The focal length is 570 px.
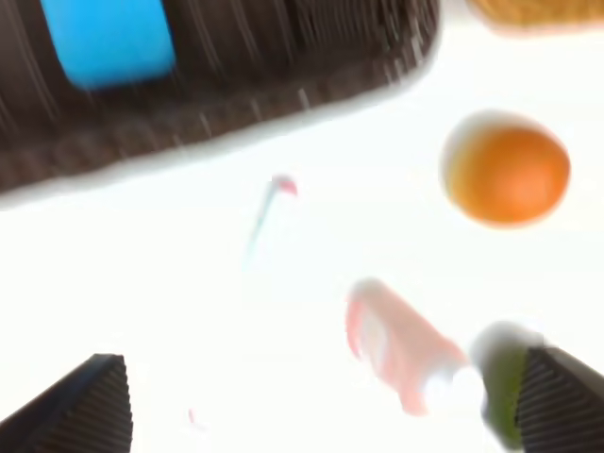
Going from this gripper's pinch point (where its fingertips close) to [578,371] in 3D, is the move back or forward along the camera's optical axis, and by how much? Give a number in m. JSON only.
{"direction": "back", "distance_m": 0.020}

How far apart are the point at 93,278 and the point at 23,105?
95mm

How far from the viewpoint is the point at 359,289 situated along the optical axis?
35.4cm

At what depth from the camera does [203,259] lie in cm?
32.5

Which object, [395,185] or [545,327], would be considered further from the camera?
[545,327]

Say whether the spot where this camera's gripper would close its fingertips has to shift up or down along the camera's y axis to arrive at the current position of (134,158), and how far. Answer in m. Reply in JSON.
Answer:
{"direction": "up", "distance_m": 0.057}

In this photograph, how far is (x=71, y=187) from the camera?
0.30 m

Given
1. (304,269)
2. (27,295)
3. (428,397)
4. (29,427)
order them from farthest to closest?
(304,269), (27,295), (428,397), (29,427)

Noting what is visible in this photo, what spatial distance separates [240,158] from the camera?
0.32 m

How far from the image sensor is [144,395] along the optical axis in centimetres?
11.5

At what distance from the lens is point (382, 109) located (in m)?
0.34

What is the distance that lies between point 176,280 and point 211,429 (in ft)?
0.32

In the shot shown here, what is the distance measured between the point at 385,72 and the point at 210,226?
0.14 metres

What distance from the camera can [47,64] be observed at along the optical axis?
27.8 centimetres

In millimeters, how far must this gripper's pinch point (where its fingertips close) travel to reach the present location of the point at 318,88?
133

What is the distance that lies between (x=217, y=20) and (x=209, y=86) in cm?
3.3

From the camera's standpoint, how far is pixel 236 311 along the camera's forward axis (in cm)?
33.6

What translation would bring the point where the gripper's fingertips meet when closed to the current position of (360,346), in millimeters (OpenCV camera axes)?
(29, 39, 219)

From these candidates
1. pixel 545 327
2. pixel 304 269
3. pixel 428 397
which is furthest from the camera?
pixel 545 327

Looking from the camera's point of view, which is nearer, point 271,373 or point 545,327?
point 271,373

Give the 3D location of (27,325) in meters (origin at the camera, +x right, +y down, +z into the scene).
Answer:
(-0.148, 0.050, 0.307)

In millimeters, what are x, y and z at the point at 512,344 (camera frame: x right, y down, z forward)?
(139, 77, 391)

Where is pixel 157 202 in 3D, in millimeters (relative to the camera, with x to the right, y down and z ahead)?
(-82, -15, 312)

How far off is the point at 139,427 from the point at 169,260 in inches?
8.41

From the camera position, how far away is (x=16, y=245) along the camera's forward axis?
298mm

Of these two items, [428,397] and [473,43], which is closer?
[428,397]

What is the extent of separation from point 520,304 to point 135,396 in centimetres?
32.9
